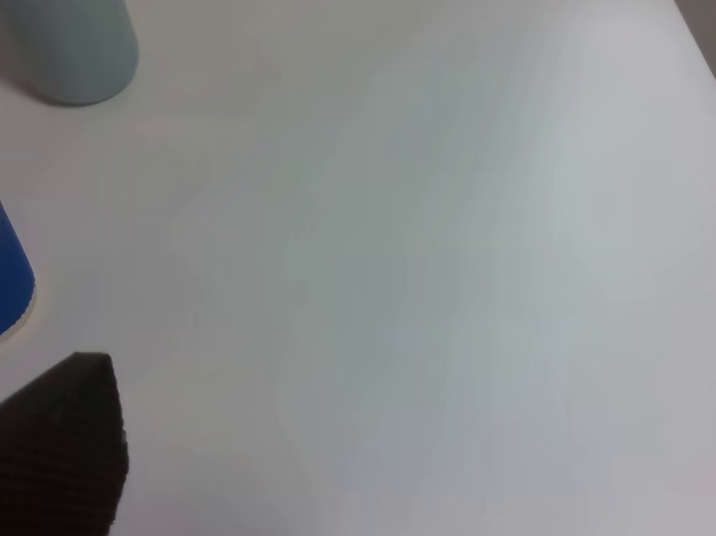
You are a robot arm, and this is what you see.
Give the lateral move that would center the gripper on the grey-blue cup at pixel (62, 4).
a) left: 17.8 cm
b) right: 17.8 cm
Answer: a) left: 17.8 cm
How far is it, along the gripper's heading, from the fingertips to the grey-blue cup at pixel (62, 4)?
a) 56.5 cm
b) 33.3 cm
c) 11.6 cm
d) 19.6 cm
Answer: b) 33.3 cm
